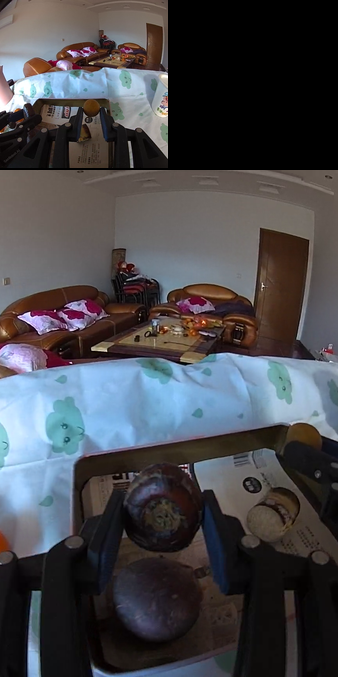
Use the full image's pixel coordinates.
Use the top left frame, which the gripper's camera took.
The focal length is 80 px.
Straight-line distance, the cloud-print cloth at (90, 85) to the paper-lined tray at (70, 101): 0.3 feet.
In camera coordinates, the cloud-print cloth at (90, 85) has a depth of 0.8 feet.
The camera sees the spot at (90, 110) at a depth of 0.4 feet.
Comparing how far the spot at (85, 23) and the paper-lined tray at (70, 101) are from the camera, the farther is the spot at (85, 23).
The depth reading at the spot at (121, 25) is 9.5 feet.
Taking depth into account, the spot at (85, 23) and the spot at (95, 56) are 6.5 feet apart.
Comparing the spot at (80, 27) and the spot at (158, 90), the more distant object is the spot at (80, 27).
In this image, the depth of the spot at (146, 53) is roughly 8.1 feet.
